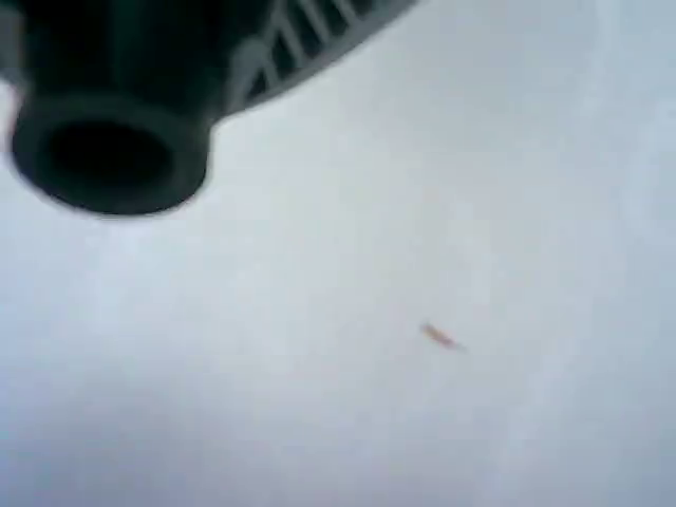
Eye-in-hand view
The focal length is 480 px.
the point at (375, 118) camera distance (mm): 171
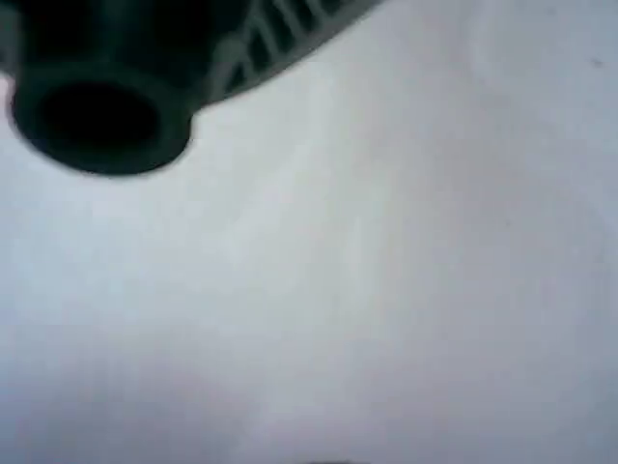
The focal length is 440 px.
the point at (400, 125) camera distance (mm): 166
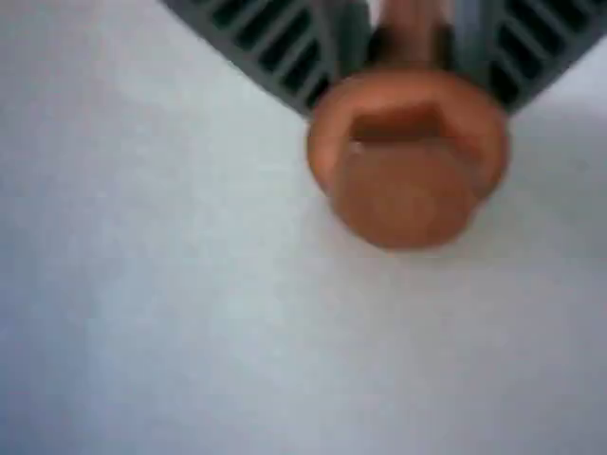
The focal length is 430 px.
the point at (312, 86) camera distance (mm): 71
